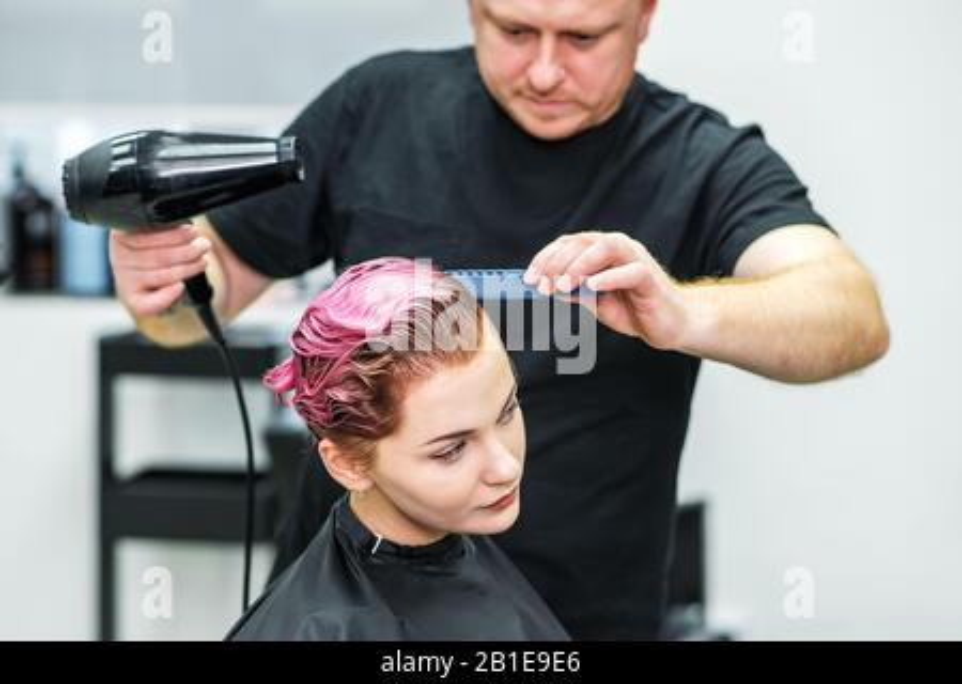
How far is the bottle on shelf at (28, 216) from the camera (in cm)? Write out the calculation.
Opposite edges: (20, 155), (24, 293)
Physical size ≈ 29.5 cm
Size in pixels = √((24 − 20)² + (293 − 155)²) = 138 px
Focal length ≈ 1300 px
Depth = focal length × physical size ÷ size in pixels = 1300 × 29.5 ÷ 138 = 277.9 cm
